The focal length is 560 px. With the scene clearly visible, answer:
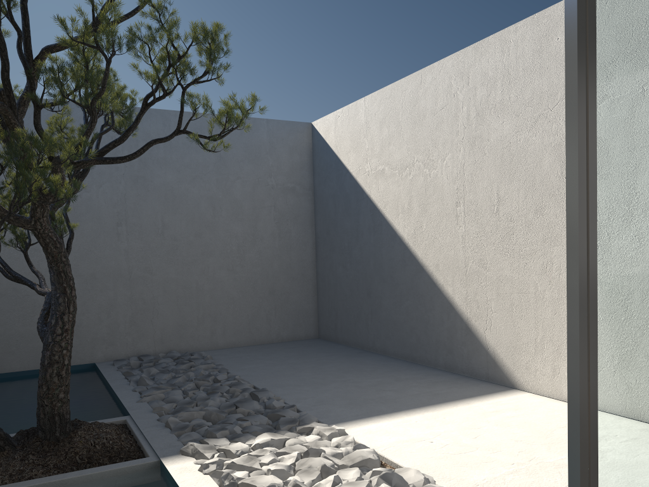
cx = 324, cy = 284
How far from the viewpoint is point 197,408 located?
403cm

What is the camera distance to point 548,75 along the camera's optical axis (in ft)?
12.9

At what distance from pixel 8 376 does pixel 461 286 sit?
4.52 metres

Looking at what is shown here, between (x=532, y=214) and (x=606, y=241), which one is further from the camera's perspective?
(x=532, y=214)

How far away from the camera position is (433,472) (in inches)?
109

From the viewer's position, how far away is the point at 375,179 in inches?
233

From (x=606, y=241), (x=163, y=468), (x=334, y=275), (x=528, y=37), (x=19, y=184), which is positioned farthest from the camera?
(x=334, y=275)

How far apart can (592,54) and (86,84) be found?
7.35ft

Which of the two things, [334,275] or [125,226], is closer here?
[125,226]

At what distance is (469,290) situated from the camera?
4750mm

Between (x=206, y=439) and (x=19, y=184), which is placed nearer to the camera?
(x=19, y=184)

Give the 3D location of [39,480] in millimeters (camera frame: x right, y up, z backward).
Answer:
(-1444, -997, -2842)

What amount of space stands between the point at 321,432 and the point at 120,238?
379cm

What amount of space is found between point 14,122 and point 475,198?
11.0 ft

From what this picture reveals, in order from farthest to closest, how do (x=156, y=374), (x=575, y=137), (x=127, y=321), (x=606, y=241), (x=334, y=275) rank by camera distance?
1. (x=334, y=275)
2. (x=127, y=321)
3. (x=156, y=374)
4. (x=606, y=241)
5. (x=575, y=137)

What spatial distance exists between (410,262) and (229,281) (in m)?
2.33

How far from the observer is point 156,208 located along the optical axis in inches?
246

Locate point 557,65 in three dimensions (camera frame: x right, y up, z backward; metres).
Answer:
(1.60, 1.51, -3.86)

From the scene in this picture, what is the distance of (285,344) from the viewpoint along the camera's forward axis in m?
6.87

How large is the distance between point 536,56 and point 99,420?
4.00 metres

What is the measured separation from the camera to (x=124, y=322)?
6.14 meters

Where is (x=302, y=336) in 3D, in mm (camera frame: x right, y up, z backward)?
(-287, -667, -7162)

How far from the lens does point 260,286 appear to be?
687 cm
